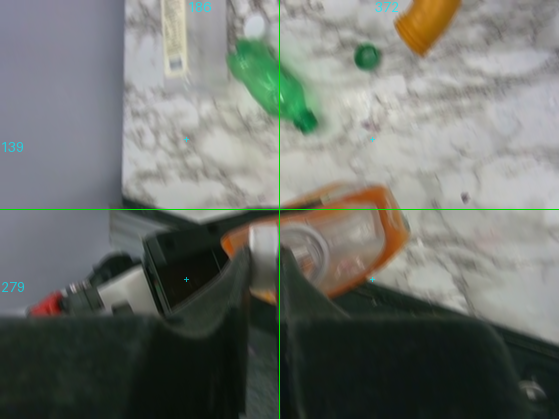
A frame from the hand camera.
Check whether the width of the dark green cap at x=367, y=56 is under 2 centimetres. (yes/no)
No
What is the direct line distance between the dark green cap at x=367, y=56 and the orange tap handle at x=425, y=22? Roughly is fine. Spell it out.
Thirty-two centimetres
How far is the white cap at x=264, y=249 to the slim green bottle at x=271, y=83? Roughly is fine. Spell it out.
Thirty-six centimetres
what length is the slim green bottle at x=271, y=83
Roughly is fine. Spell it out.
Sixteen centimetres
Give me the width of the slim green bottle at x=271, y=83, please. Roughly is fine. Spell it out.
Six centimetres
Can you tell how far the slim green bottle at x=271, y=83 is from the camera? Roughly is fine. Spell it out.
Forty-five centimetres
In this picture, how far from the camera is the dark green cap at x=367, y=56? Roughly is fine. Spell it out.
Forty-three centimetres
